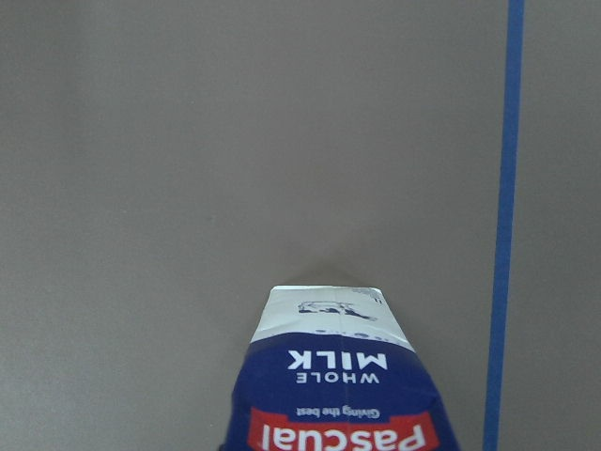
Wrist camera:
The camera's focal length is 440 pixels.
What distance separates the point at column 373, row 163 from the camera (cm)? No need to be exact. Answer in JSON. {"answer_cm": 29}
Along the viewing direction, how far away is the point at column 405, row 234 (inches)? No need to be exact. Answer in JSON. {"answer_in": 12}
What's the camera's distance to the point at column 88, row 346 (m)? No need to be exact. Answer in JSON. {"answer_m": 0.30}
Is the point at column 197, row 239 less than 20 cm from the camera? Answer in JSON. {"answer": false}
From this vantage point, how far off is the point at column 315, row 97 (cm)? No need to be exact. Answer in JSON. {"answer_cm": 29}
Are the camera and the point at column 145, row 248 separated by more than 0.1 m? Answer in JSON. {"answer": true}
